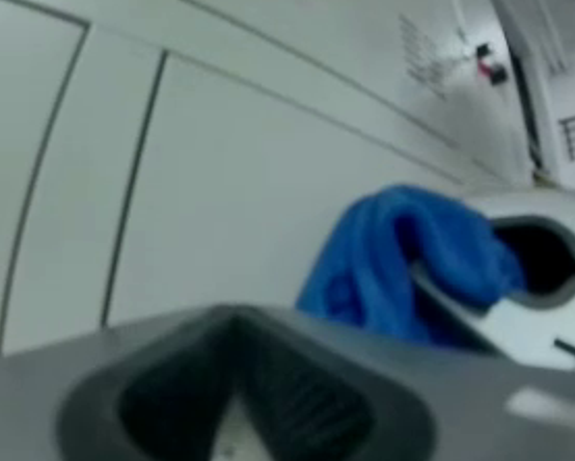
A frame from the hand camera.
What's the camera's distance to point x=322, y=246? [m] 0.152
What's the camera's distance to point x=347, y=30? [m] 0.174
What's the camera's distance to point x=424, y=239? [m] 0.127
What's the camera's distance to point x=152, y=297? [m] 0.103
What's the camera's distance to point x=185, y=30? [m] 0.107
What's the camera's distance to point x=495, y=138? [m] 0.346
